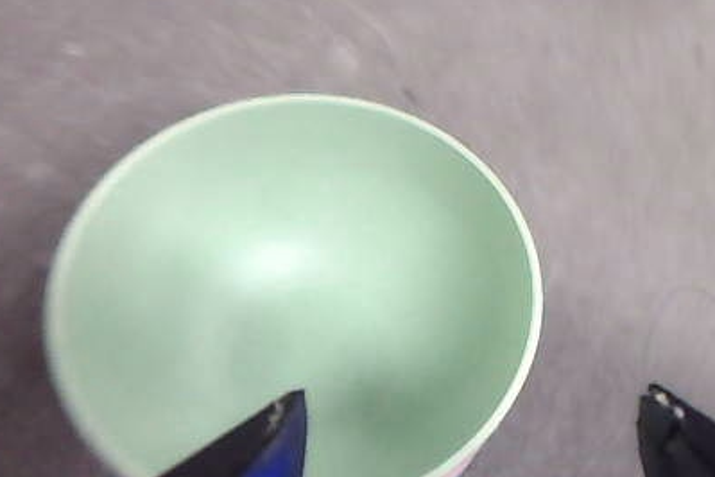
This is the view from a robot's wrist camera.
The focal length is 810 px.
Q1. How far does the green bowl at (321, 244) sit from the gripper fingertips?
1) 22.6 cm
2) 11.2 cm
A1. 1) 22.6 cm

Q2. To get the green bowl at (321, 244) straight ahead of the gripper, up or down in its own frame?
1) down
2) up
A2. 1) down

